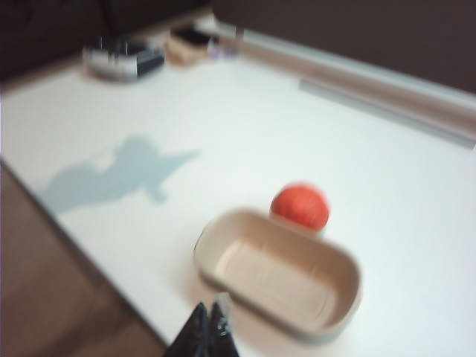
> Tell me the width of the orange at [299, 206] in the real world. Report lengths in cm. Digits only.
6.9
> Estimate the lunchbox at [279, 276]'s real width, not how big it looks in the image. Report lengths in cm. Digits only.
11.5
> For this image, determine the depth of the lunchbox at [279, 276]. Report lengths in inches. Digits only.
16.4
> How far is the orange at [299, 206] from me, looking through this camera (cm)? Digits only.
42.0
